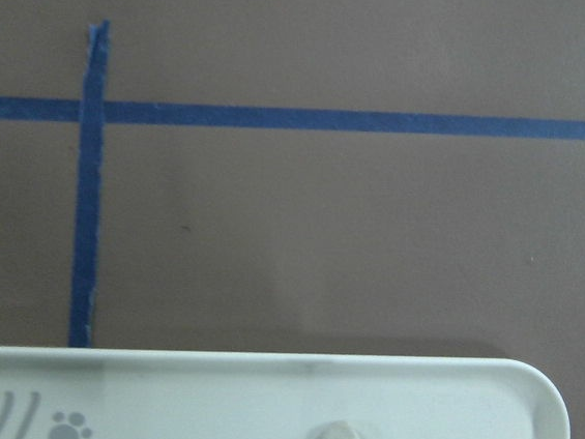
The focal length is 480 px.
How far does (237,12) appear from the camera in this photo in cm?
22.1

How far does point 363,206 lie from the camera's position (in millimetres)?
222

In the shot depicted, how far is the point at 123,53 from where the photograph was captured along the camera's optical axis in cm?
21.1

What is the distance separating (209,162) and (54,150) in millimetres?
64

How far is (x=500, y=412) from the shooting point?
220 mm

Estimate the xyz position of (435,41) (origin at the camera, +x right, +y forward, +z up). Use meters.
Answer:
(0.070, 0.235, 0.087)

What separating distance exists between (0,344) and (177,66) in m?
0.136

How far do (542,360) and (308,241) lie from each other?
0.420 feet

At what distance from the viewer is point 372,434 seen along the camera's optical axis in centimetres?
21.1

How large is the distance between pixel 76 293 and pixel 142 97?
0.286 feet

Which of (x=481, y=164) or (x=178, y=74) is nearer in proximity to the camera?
(x=178, y=74)

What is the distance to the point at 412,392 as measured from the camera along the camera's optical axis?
215 millimetres

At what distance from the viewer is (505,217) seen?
0.765 feet

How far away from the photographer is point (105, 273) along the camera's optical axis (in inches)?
7.93

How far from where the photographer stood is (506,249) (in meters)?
0.232

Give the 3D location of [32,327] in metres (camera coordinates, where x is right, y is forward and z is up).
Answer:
(-0.105, 0.195, -0.044)

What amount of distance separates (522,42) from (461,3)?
3.7 centimetres

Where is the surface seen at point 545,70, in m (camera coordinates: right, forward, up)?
(0.128, 0.244, 0.076)

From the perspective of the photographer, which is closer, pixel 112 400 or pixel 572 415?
pixel 112 400

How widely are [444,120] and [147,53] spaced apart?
14.0cm

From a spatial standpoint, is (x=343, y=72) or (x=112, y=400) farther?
(x=343, y=72)
